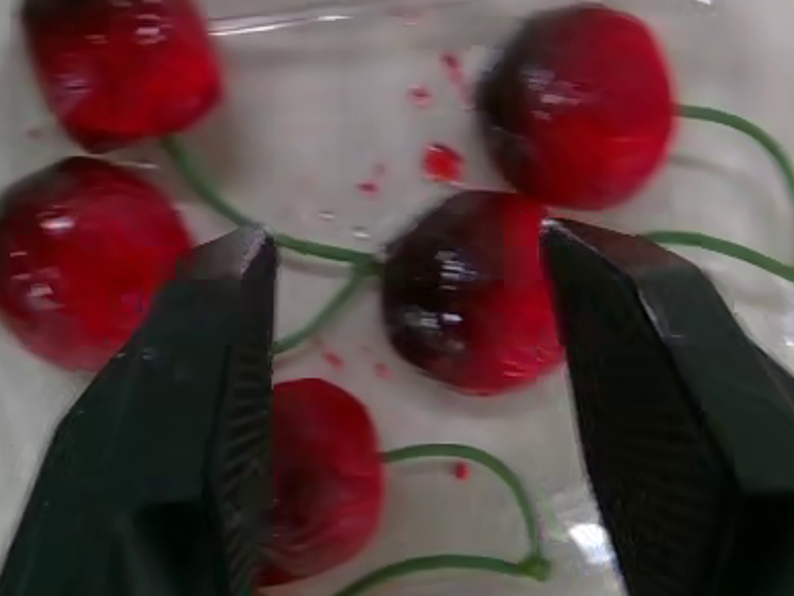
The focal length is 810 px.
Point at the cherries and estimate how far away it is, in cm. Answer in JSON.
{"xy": [463, 294], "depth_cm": 11.8}
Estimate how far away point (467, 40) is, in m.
0.138
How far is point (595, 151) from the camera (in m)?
0.121
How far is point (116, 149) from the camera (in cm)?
12.5
